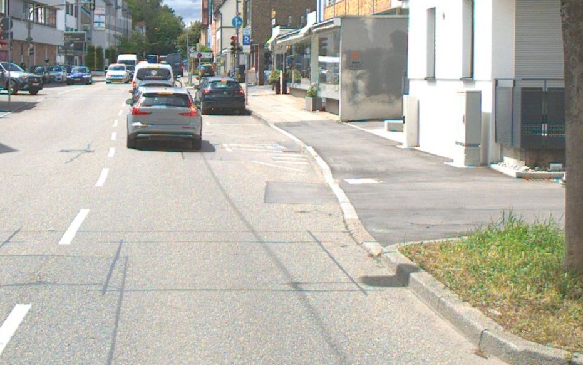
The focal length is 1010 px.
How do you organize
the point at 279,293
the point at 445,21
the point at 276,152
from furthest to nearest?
the point at 276,152
the point at 445,21
the point at 279,293

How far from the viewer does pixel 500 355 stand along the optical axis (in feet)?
20.7

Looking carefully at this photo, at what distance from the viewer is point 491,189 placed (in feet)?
52.9

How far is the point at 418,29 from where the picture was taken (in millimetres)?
24958

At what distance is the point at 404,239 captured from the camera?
10.6 metres

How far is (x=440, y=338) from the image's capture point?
264 inches

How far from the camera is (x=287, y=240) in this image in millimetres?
10867

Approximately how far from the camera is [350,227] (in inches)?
466

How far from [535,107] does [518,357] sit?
1253cm

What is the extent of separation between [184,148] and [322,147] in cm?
349

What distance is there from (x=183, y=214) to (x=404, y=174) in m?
6.81

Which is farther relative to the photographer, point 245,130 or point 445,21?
point 245,130

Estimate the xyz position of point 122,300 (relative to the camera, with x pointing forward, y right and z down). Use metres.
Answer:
(7.65, -1.28, 0.85)

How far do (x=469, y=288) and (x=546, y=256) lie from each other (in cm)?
88

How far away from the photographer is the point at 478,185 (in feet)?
54.7

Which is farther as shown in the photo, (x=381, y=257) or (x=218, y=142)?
(x=218, y=142)

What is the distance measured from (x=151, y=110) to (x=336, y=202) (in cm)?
1031

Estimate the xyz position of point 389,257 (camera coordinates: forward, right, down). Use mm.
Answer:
(9473, 886, 650)

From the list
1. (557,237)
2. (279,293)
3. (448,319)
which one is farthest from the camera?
(557,237)

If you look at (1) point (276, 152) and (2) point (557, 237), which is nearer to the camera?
(2) point (557, 237)

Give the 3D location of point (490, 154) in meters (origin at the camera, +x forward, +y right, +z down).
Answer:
(19.77, 3.77, -0.52)

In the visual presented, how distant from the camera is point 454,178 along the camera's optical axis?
58.5 ft

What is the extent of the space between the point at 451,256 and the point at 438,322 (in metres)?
1.98
